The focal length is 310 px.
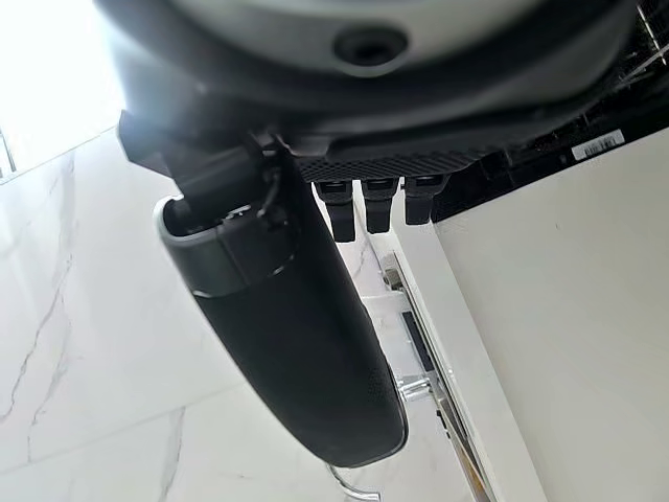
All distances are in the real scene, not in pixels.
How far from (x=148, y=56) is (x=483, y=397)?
355 mm

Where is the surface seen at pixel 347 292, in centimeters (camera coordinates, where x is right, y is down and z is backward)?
(0.3, 0.7, -6.8)

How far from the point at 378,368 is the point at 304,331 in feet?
0.075

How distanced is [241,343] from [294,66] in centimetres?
4.9

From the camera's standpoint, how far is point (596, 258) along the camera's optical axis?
33.5cm

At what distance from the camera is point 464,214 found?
348 mm

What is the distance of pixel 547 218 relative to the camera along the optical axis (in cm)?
34.1

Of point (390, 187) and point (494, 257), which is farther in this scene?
point (494, 257)

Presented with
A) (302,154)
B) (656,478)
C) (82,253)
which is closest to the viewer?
(302,154)

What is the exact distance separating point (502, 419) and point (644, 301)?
19.5 centimetres

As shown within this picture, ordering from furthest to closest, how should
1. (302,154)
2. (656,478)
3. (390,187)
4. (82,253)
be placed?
(82,253) > (656,478) > (390,187) > (302,154)

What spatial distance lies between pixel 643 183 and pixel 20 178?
137.5 centimetres

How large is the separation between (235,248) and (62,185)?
3.762 feet

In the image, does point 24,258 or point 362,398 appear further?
point 24,258

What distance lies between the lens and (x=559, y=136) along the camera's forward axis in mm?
344

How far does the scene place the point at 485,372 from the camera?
1.028 ft

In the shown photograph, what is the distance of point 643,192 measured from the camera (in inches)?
13.03

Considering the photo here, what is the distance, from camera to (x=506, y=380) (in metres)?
0.337

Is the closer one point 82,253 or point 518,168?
point 518,168

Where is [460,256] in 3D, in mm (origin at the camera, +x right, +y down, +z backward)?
(138, -4, -346)

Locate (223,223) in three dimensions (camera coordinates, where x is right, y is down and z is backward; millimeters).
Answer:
(-19, -7, -55)

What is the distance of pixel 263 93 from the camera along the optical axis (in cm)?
4.6

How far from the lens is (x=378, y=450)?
0.082 m
